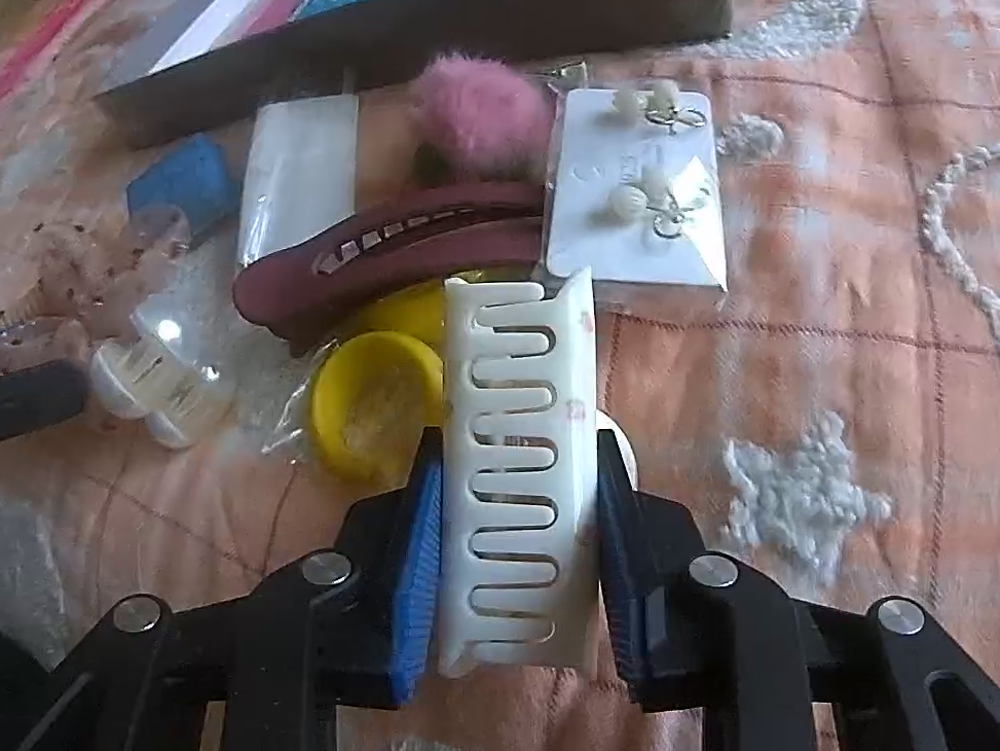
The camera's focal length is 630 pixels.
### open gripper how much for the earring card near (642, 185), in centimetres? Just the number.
4

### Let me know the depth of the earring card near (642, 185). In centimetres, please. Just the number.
15

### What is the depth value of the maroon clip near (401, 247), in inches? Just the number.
6

